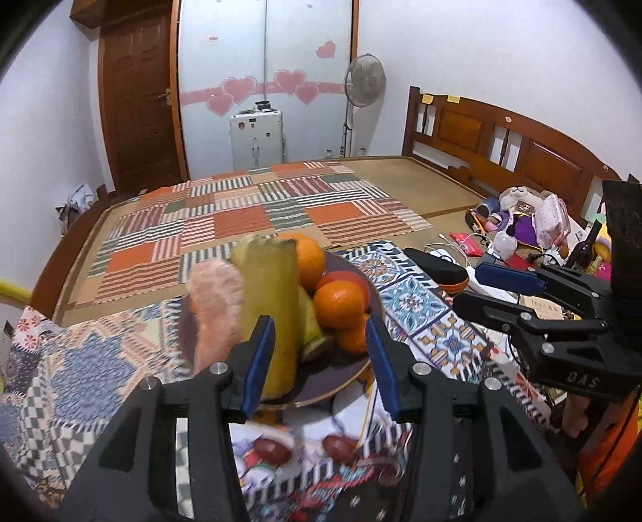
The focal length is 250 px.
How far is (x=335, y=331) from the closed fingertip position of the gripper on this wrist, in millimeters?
53

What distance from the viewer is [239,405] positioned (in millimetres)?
63

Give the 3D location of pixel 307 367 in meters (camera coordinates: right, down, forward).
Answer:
(-0.011, 0.087, 0.186)

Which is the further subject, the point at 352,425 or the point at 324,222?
the point at 324,222

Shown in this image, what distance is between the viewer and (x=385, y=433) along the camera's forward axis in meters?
0.148

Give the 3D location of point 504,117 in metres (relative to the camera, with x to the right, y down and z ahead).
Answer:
(0.906, -0.703, 0.814)

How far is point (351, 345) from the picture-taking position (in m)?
0.176

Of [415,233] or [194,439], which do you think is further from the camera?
[415,233]

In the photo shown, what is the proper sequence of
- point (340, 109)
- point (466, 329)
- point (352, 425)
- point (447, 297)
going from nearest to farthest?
1. point (352, 425)
2. point (466, 329)
3. point (447, 297)
4. point (340, 109)

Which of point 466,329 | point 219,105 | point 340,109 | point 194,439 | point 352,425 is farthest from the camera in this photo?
point 340,109

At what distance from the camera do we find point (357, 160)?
1.375 m

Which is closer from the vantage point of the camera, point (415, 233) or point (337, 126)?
point (415, 233)

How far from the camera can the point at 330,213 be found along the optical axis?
2.685 ft

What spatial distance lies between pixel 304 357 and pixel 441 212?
0.901 m

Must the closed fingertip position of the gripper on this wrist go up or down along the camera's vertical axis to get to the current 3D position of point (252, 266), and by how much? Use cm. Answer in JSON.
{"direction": "up", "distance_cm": 3.1}

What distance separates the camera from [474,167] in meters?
1.104

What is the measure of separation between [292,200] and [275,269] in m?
0.778

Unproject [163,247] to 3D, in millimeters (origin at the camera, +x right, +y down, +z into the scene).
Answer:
(-484, -35, 644)

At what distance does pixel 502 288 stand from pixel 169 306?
1.094 feet

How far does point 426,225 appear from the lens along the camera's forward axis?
792 mm

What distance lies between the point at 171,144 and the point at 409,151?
2.192 metres

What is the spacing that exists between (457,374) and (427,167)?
1476 millimetres

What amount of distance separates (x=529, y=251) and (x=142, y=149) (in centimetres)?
299.1

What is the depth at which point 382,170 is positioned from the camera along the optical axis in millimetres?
1245

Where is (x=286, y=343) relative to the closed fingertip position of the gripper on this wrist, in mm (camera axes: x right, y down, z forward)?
(-22, 19, 19)

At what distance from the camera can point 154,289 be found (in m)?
0.510

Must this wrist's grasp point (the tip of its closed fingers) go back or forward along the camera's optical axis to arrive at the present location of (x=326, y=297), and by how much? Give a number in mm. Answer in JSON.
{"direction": "forward", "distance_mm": 39}
